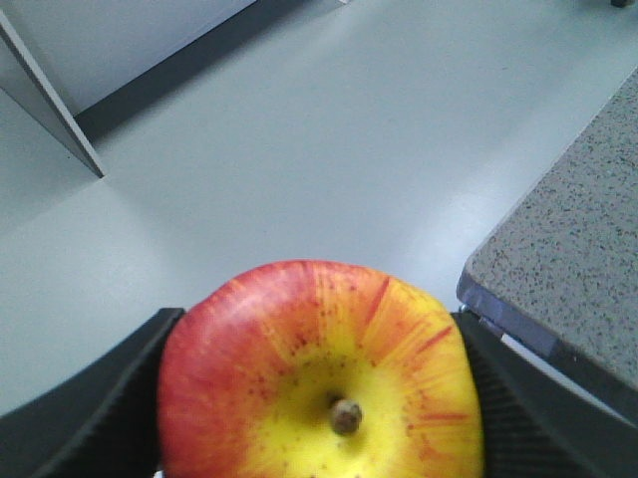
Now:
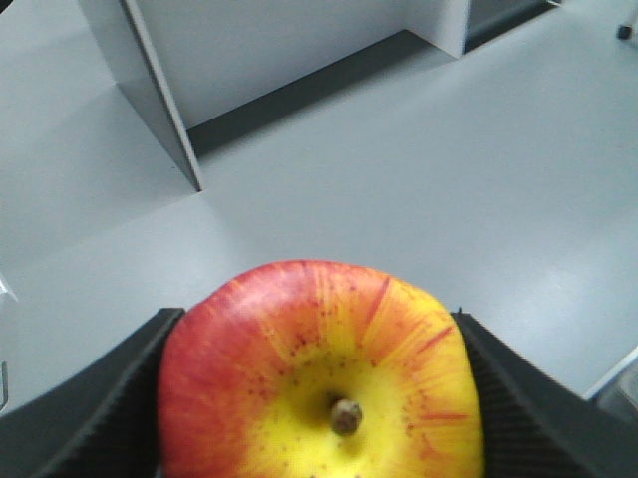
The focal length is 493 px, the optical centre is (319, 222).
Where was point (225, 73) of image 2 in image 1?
[104, 48]
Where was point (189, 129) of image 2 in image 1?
[77, 115]
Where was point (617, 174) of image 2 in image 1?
[503, 95]
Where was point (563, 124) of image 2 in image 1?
[450, 55]
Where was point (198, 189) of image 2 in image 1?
[100, 175]
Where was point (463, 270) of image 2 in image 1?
[376, 209]
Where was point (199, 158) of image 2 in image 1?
[94, 143]
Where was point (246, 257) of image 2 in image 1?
[163, 235]
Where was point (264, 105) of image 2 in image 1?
[155, 77]
